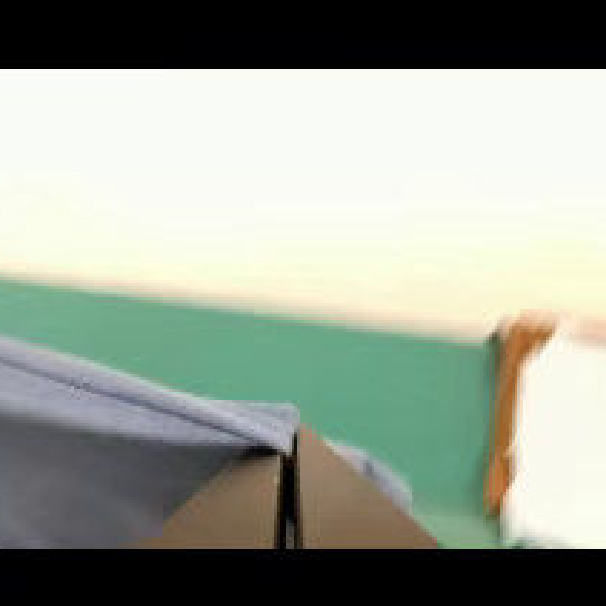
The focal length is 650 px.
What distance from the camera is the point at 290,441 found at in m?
0.152

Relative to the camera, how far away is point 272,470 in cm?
13.3

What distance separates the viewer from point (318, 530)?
10.9cm

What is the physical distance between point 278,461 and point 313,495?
0.057 feet

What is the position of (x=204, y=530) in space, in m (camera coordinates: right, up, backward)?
(-0.016, -0.038, -0.106)

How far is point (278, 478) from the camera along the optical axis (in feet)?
0.430

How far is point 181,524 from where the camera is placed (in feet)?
0.355

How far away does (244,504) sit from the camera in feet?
0.380

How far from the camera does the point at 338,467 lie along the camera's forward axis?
0.134m

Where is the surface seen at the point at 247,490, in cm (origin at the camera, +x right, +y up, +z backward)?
(-1.1, -3.6, -12.3)

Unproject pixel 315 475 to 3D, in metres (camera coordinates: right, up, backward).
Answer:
(0.003, -0.035, -0.131)

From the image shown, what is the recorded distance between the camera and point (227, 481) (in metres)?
0.127

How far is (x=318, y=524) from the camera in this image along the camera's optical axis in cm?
11.1
